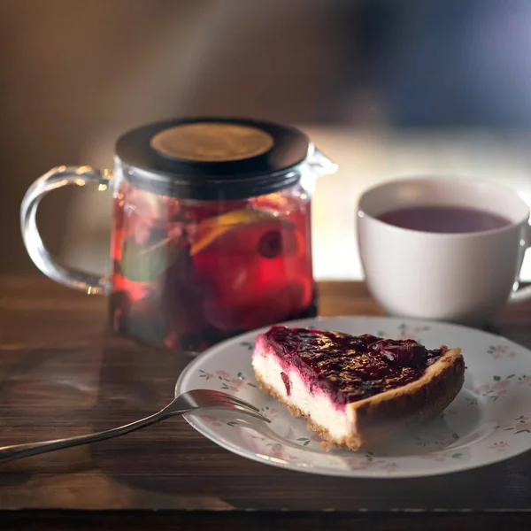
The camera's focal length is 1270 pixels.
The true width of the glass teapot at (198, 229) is 0.176 m.
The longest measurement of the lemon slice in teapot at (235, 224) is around 0.052 m.
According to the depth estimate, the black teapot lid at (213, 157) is 0.702 m from the camera.
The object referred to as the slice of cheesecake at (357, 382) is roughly 0.103 m long.
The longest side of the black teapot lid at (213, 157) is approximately 0.104 m.
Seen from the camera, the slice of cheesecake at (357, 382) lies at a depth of 0.626 m.
